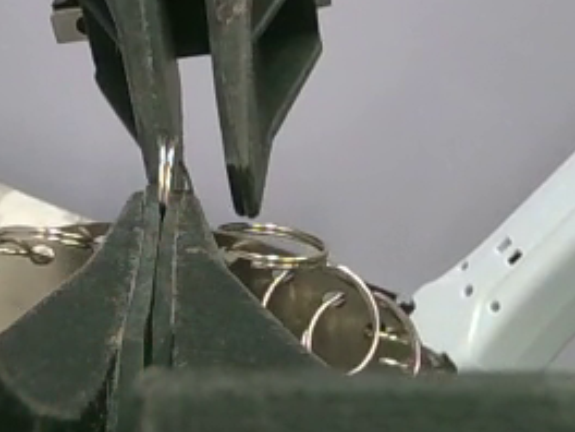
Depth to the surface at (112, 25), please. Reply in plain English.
The surface at (112, 25) sits 209 mm from the camera.

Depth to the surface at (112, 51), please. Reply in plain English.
The surface at (112, 51) sits 219 mm from the camera.

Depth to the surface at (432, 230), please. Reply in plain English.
The surface at (432, 230) sits 779 mm from the camera.

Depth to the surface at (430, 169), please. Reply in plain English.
The surface at (430, 169) sits 752 mm from the camera.

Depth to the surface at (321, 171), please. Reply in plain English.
The surface at (321, 171) sits 759 mm from the camera.

